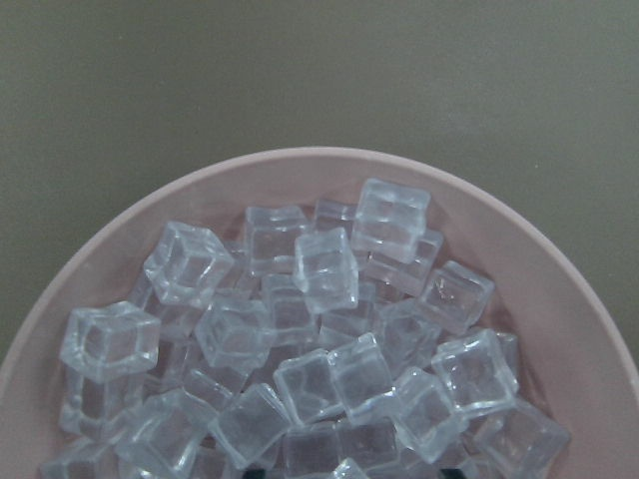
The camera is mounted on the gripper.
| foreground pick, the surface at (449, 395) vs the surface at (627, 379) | the surface at (627, 379) |
